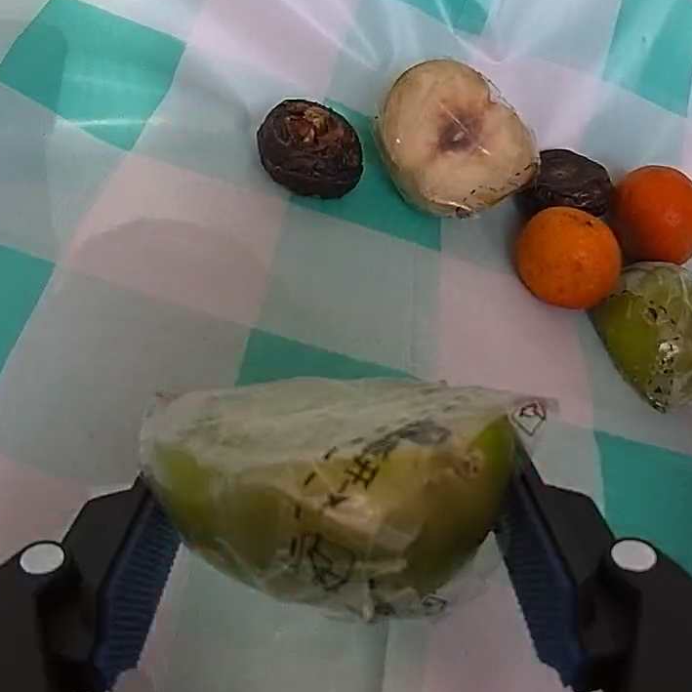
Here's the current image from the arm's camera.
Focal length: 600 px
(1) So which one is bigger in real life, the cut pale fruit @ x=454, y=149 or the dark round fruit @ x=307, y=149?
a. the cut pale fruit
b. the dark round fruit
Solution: a
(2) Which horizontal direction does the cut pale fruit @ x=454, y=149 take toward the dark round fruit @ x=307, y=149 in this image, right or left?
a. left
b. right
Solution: a
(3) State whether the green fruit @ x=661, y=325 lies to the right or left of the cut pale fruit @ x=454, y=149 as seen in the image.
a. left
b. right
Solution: b
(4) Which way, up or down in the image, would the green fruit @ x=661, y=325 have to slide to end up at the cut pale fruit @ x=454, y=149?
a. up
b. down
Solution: a
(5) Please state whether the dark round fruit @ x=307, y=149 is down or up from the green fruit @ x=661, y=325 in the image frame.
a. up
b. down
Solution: a
